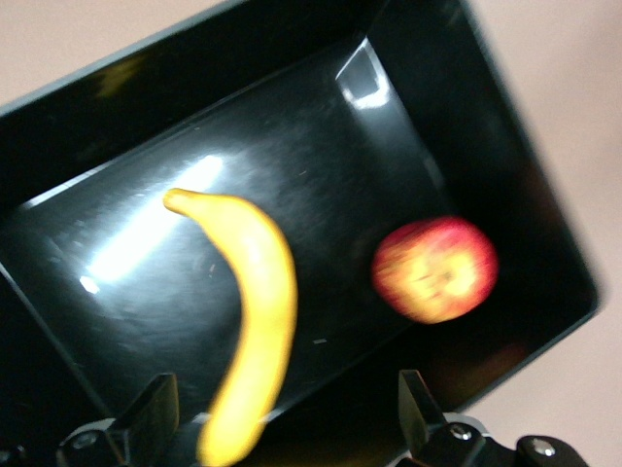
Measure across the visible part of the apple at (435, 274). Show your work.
Actual span ~ 6.6 cm
Edge pixels: (422, 220), (447, 319)
Apparent span = sqrt((447 - 422)**2 + (319 - 220)**2) = 102 px
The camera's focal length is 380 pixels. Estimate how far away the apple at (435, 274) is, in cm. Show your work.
Distance from the camera = focal length * actual span / apparent span = 380 * 6.6 / 102 = 24.6 cm
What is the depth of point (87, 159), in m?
0.235
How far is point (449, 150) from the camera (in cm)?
26.9
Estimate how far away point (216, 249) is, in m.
0.270
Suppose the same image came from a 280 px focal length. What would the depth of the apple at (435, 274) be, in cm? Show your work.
Distance from the camera = focal length * actual span / apparent span = 280 * 6.6 / 102 = 18.1 cm
